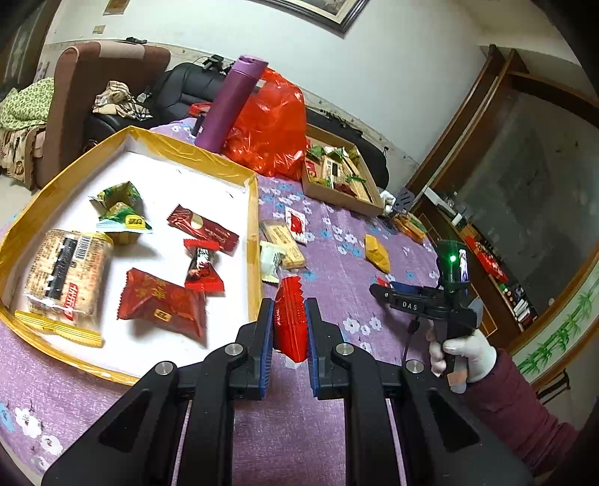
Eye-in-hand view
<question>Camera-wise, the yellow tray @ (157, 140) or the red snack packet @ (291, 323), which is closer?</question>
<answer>The red snack packet</answer>
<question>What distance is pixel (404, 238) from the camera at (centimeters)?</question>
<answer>61.3 cm</answer>
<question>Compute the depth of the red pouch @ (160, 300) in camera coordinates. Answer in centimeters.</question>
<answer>13.9 cm</answer>
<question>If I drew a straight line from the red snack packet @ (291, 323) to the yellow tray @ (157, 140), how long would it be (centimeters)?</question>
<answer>33.6 cm</answer>
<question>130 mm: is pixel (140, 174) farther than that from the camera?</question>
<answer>Yes</answer>
